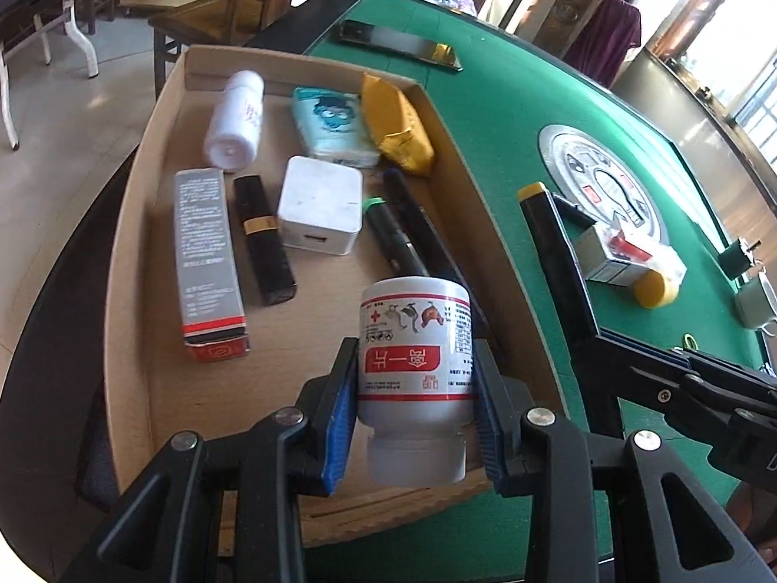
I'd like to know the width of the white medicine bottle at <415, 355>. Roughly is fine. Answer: 3cm.
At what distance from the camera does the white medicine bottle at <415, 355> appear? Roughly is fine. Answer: 9cm.
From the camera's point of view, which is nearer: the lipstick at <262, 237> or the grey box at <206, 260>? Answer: The grey box.
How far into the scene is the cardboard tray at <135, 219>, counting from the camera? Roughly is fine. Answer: 14cm.
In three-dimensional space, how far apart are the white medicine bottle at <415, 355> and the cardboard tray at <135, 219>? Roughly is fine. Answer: 15cm.
